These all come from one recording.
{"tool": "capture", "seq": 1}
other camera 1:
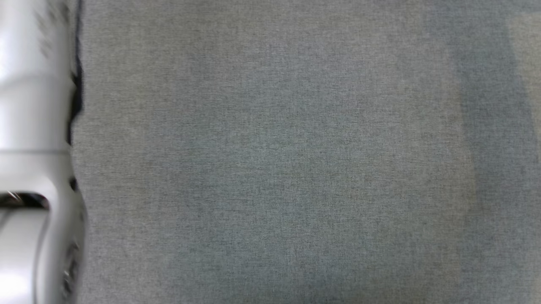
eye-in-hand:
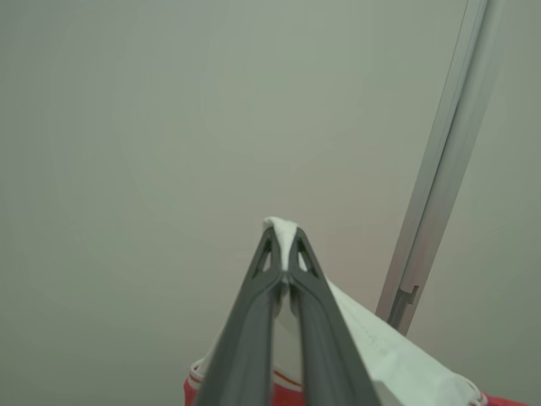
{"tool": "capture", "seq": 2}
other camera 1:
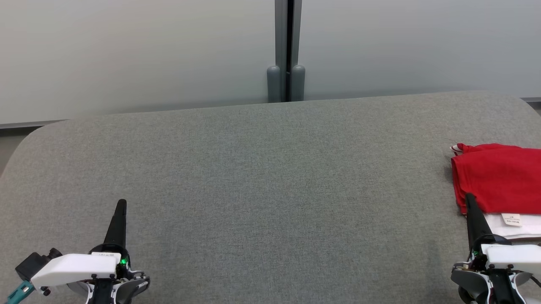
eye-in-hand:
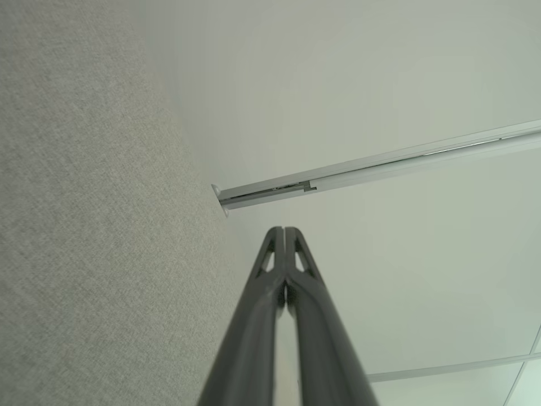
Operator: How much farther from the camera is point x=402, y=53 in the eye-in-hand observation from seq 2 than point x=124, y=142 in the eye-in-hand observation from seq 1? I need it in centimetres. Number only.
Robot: 21.2
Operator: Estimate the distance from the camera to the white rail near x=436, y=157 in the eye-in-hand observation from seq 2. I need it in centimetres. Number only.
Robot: 67.4
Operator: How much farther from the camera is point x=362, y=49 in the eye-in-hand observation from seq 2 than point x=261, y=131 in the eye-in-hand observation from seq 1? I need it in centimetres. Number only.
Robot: 21.0
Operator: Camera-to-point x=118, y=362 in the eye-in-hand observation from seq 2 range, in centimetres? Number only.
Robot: 17.6
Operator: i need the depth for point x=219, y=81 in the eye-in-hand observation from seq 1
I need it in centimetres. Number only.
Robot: 35.4
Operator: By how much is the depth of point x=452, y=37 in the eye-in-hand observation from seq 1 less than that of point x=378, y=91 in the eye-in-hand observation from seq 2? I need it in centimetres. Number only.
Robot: 26.2
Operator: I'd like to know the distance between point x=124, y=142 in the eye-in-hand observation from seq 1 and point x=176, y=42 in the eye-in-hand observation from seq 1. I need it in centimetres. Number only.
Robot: 13.7
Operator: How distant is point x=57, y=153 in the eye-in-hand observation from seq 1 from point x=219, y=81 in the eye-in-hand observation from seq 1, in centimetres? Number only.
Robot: 22.3
